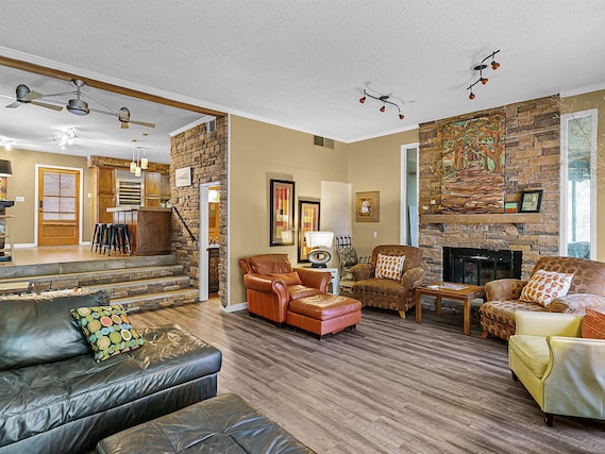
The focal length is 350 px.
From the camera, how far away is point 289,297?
15.2 ft

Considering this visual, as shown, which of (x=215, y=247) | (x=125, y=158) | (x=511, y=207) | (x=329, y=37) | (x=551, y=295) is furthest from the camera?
(x=125, y=158)

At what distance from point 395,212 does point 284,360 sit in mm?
3880

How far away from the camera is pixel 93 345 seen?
2.37m

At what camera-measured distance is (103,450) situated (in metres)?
1.48

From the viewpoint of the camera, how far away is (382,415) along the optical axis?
259cm

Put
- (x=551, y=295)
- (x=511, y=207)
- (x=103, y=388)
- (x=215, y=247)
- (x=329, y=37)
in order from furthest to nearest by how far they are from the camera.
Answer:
(x=215, y=247), (x=511, y=207), (x=551, y=295), (x=329, y=37), (x=103, y=388)

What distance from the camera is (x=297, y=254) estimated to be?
652cm

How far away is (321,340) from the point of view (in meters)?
4.17

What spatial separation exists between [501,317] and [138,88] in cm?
525

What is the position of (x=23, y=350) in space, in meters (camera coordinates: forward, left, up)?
(2.25, 1.85, -0.82)

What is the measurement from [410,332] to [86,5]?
482 centimetres

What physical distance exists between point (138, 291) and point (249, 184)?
254cm

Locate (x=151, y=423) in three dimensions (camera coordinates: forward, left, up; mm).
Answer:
(1691, 747, -973)

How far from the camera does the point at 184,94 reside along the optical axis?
4.78m

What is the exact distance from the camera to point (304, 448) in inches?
61.4

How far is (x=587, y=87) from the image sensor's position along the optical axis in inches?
177

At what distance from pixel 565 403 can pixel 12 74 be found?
647 cm

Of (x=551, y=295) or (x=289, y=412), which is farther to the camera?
(x=551, y=295)

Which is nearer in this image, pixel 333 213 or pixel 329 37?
pixel 329 37

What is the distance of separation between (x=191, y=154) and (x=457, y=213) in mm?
4783

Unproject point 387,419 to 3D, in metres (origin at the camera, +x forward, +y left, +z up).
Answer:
(2.54, -0.62, -1.40)

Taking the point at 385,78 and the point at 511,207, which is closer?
the point at 385,78
